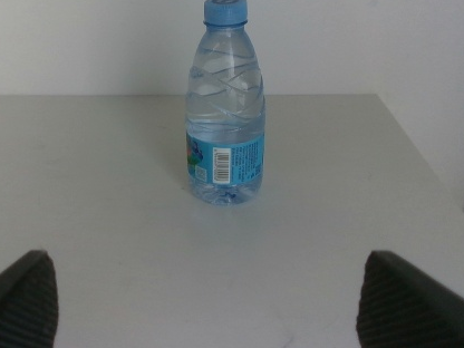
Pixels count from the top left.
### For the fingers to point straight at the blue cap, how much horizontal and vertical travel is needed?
22 millimeters to the right; 44 millimeters up

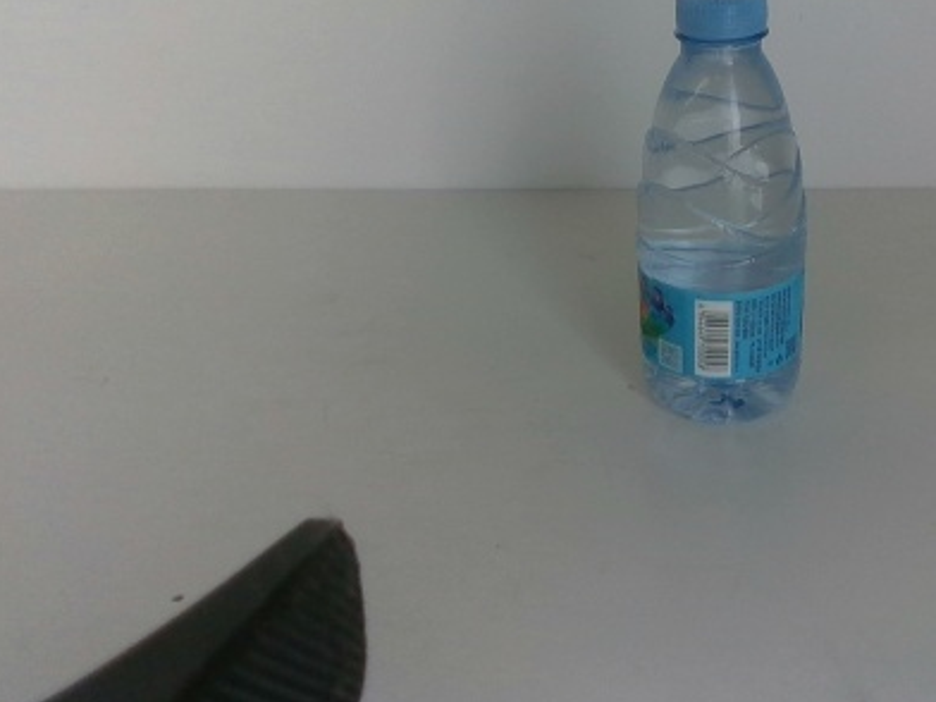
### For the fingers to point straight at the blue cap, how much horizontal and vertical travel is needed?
22 millimeters to the right; 43 millimeters up

